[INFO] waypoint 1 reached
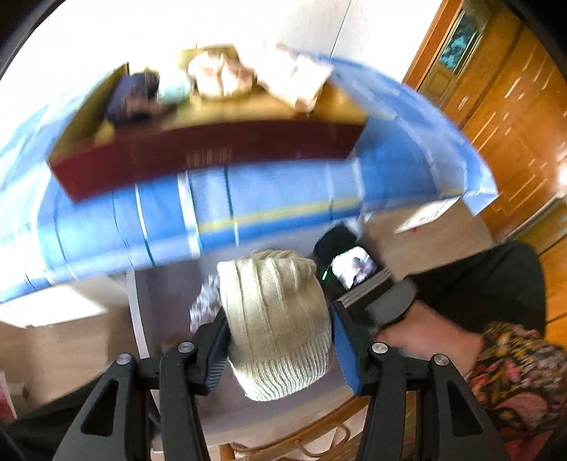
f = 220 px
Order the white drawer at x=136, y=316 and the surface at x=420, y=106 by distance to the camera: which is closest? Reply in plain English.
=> The white drawer at x=136, y=316, I think.
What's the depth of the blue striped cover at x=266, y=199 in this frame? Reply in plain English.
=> The blue striped cover at x=266, y=199 sits about 191 millimeters away.
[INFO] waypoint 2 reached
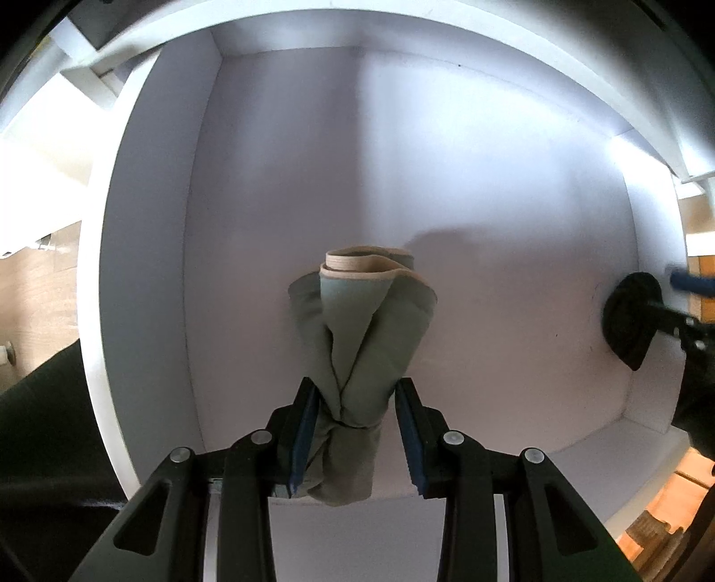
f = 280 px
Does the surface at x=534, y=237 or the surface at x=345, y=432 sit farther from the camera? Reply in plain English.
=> The surface at x=534, y=237 lies farther out.
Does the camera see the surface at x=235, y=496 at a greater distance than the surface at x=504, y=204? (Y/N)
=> N
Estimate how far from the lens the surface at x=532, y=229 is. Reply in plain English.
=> It's 165 millimeters away.
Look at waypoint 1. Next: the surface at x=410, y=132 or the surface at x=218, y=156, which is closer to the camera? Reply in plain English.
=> The surface at x=218, y=156, it seems.
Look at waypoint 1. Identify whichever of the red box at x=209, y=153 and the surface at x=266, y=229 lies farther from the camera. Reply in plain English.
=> The surface at x=266, y=229, it's more distant.
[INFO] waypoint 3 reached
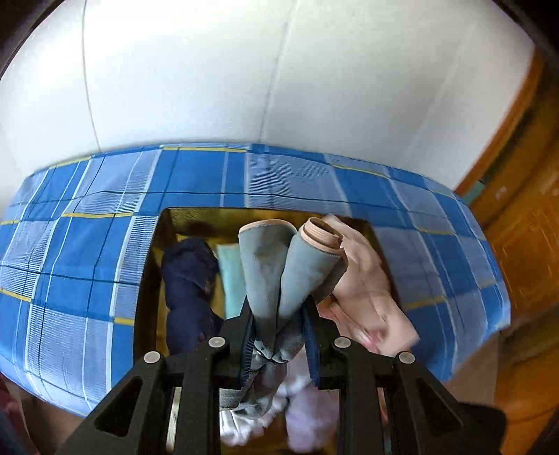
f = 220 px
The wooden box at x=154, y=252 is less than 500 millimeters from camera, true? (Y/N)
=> Y
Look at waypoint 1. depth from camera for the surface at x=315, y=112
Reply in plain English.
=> Roughly 230 millimeters.
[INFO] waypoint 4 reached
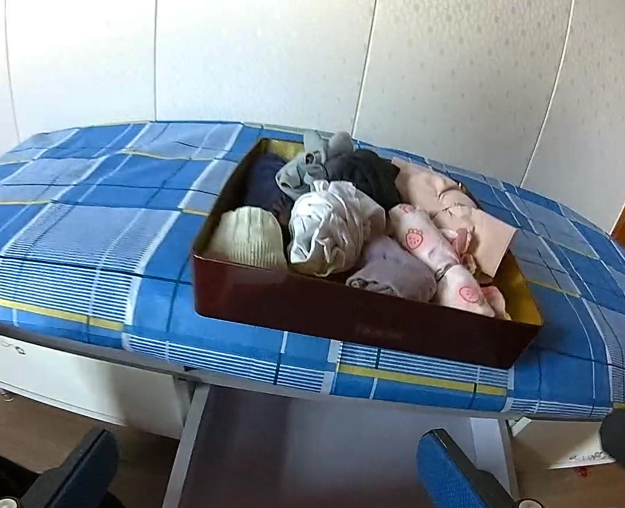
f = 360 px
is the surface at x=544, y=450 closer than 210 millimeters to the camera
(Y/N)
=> N
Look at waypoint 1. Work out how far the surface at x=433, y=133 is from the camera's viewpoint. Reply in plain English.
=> 358 millimeters from the camera.
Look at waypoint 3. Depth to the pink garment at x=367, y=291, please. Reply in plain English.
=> Approximately 221 millimeters.
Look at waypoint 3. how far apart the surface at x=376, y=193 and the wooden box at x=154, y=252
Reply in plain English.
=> Somewhere around 427 millimeters.
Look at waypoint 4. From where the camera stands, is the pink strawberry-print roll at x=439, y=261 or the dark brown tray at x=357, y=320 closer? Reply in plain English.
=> It looks like the dark brown tray is nearer.
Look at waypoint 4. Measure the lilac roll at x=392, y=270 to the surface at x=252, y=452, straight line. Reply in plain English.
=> Around 324 millimeters.
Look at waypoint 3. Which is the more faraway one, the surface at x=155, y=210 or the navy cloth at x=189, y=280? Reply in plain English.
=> The surface at x=155, y=210 is the farther one.
